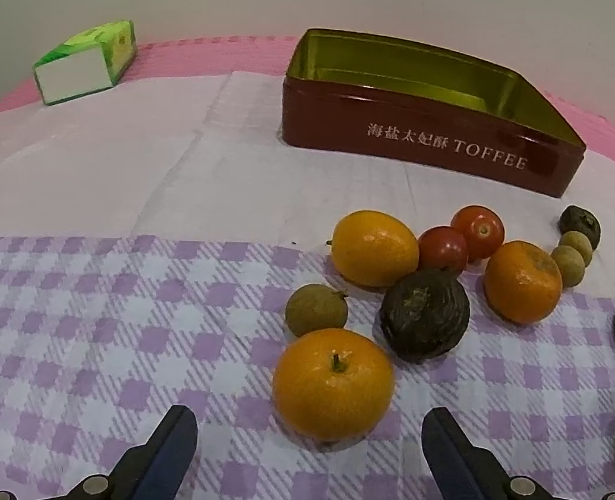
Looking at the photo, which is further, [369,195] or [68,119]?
[68,119]

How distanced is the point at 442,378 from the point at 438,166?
6.40 inches

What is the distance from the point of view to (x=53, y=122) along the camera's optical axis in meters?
0.297

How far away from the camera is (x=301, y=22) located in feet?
1.446

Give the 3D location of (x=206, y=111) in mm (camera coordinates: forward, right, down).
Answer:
(289, -85, -121)

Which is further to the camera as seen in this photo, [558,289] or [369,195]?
[369,195]

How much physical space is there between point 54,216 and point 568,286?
32.1 cm

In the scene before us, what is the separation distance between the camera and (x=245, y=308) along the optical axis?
0.516 ft

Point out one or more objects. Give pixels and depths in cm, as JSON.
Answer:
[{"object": "tabletop", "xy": [10, 297], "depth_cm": 15.4}]

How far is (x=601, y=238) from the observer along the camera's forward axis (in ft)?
0.721

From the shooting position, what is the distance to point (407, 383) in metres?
0.137

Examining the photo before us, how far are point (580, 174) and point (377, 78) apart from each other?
23.1cm

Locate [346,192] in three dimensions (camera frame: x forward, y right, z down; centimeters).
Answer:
(21.8, 2.3, -3.5)

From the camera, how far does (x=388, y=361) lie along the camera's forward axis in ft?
0.387

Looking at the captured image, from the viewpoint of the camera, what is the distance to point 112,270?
0.169 meters

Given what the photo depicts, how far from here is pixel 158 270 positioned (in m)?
0.170

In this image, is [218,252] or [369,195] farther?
[369,195]

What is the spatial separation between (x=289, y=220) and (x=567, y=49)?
53.3 centimetres
